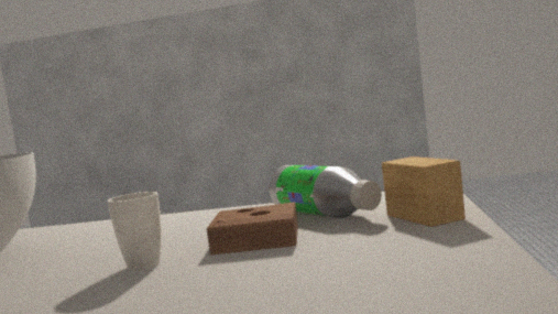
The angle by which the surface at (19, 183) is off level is 81 degrees.
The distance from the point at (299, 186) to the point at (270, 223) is 0.116 metres.
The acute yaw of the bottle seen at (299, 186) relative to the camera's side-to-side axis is 56 degrees.
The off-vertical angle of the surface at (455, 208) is 0 degrees.
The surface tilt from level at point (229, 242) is 90 degrees.
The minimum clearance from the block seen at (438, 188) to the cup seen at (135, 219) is 0.231 metres.
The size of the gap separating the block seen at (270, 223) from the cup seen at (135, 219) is 0.041 metres.
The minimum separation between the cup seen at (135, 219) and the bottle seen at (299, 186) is 0.170 metres.
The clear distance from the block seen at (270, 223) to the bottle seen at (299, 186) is 0.023 metres.
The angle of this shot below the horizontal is 6 degrees.
